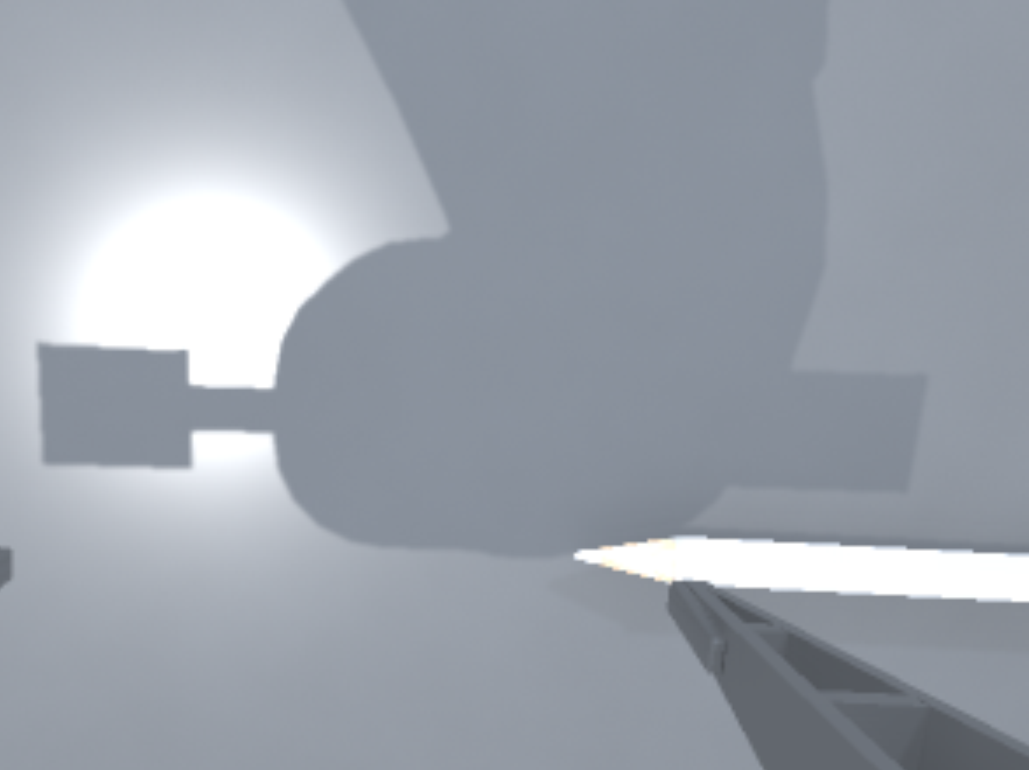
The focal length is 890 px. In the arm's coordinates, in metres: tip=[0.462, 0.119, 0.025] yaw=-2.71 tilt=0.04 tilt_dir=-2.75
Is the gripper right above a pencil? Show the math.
Pencil: pixel (932, 572)
Spot straight below the gripper: (350, 485)
Gap right in the picture ≈ 0.125 m
Gap up in the picture ≈ -0.011 m
Picture right, in the arm's axes = (cos(yaw), sin(yaw)) = (cos(-2.71), sin(-2.71)) = (-0.908, -0.418)
Picture up, in the arm's axes = (-sin(yaw), cos(yaw)) = (0.418, -0.908)
Move = gap right × picture right + gap up × picture up = 0.125 × (-0.908, -0.418) + (-0.011) × (0.418, -0.908) = (-0.118, -0.042) m
Target = tip + move = (0.462, 0.119) + (-0.118, -0.042) = (0.344, 0.077) m
Distance to move = √((-0.118)² + (-0.042)²) = 0.125 m
Lined up (within 0.02 m)? 0.125 ≥ 0.02, so no
